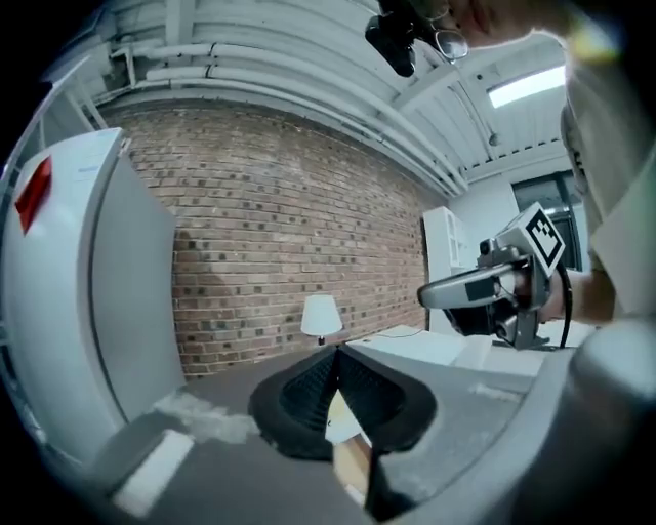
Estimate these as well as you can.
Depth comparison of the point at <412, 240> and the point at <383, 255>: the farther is the point at <412, 240>.
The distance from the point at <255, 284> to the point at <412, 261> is 1.3 m.
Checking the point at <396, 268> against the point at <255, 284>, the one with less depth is the point at <255, 284>.
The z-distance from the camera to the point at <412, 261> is 1.4 m.
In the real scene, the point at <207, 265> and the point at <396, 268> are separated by 1.3 m, point to point.
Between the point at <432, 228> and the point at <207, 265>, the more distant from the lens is the point at <432, 228>.
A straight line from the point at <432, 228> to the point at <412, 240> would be 0.3 m long.
